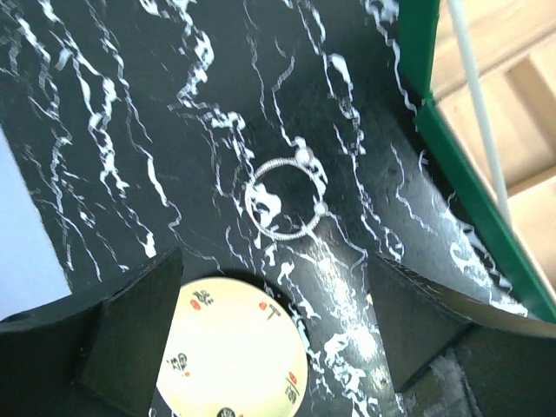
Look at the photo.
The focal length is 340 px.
### Check whether the distance from the camera to the spot at pixel 89,63 exceeds 20 inches. True or false?
False

### I want to know how far the spot at pixel 446,202 is from the spot at pixel 228,263. Answer in inches.
7.6 inches

### depth from camera for the spot at pixel 228,263
Answer in inches.
12.4 inches

### Please tell me the depth of the spot at pixel 403,195 as seen from the camera. Answer in inches.
10.8 inches

### What is the depth value of the spot at pixel 512,401 (inches)?
2.4 inches

